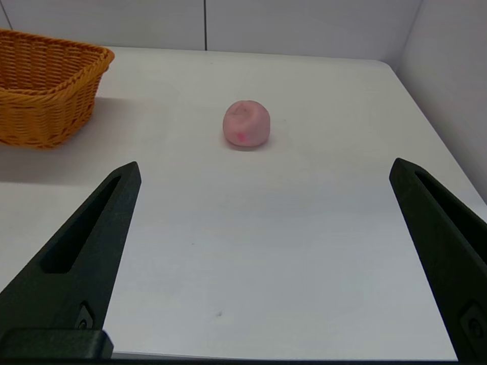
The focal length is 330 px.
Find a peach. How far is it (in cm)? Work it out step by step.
Position in the image: (246, 123)
Opposite edges: (222, 124), (270, 124)
Size in pixels = 270 - 222 = 48 px
True size ≈ 6.1 cm
Depth = focal length × true size / size in pixels = 330 × 6.1 / 48 = 41.9 cm
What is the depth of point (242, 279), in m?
0.275
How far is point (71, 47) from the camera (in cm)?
46.2
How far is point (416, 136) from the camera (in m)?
0.449
